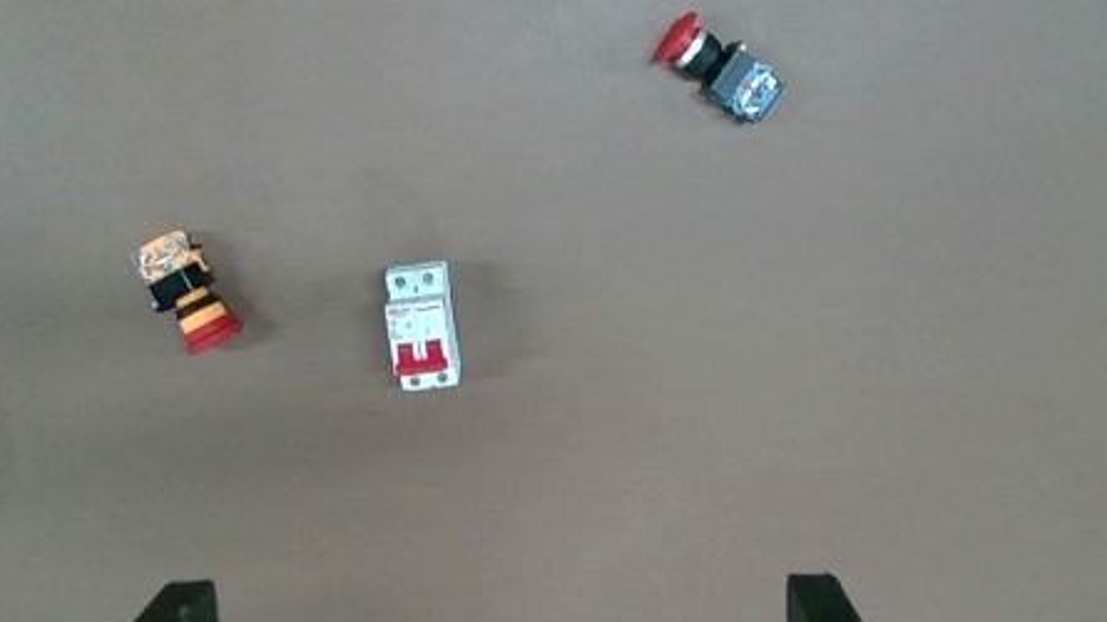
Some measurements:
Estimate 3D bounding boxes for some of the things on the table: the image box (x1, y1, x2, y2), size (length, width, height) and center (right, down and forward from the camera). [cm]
white circuit breaker: [386, 261, 460, 391], [7.5, 3.9, 6.6], [-8.1, 0.6, 61.7] cm

